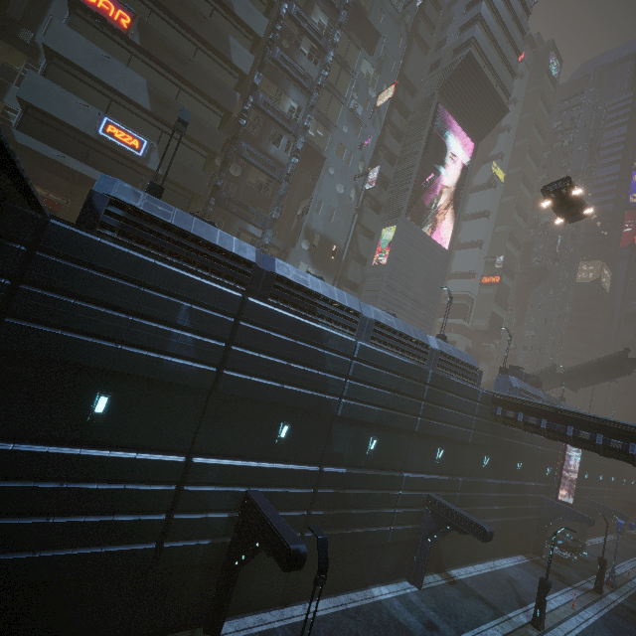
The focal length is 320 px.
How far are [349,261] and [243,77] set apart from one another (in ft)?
57.4

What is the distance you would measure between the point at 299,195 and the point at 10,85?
20308mm

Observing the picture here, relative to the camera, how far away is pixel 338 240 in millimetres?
29969

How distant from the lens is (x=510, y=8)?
121ft

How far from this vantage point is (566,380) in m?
40.2

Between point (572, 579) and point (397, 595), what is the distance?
63.2 feet

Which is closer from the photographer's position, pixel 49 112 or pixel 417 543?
pixel 49 112

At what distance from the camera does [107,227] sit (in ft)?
32.4

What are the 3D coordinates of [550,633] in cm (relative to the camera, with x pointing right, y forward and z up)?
(1280, 1755, -1741)

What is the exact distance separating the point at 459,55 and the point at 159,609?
48.6 m

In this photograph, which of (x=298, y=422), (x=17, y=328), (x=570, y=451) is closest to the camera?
(x=17, y=328)

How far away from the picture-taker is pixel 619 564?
32156mm

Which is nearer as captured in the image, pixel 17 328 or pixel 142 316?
pixel 17 328

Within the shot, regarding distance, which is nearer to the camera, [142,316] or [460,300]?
[142,316]

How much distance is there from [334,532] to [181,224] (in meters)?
15.0

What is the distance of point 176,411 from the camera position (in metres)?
10.9

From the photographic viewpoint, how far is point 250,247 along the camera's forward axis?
12.9 m

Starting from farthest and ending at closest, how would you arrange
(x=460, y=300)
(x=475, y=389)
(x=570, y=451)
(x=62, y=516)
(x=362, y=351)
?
(x=460, y=300)
(x=570, y=451)
(x=475, y=389)
(x=362, y=351)
(x=62, y=516)

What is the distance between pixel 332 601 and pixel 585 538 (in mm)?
36100

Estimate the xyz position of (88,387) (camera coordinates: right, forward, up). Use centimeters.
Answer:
(-679, 943, -205)

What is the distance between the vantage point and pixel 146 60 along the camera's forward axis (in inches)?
715

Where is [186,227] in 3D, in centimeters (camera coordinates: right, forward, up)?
(-460, 1111, 318)

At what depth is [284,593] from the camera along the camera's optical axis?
13.8m
